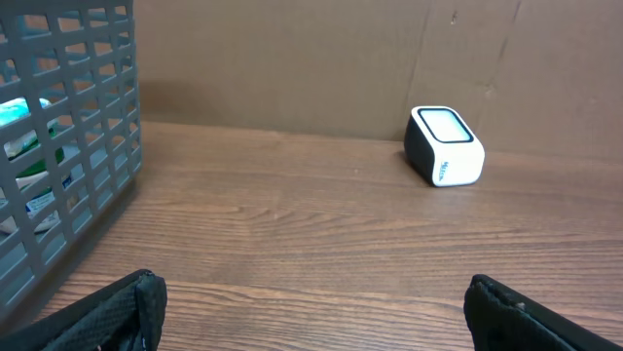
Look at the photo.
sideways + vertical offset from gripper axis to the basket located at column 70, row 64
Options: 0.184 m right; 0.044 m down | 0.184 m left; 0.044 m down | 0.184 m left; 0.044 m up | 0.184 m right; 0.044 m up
0.184 m left; 0.044 m up
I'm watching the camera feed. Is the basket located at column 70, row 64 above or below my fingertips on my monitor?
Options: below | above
above
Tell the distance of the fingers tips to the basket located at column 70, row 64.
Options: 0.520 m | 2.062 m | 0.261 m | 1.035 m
0.261 m
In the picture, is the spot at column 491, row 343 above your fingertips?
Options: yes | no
no
